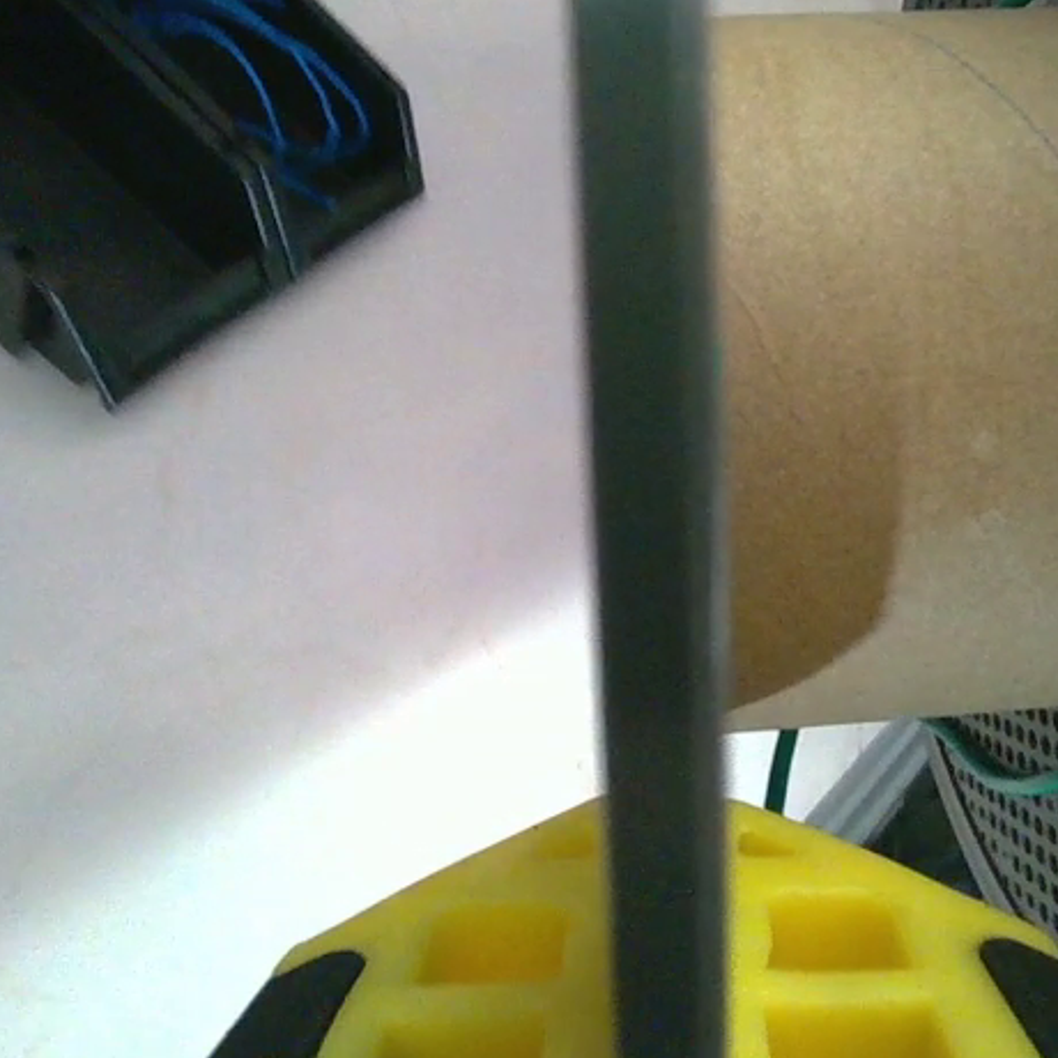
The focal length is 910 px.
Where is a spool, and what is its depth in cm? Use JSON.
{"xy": [1013, 311], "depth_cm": 7.7}
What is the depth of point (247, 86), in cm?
49.3
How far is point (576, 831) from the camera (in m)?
0.083
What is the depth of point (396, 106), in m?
0.520
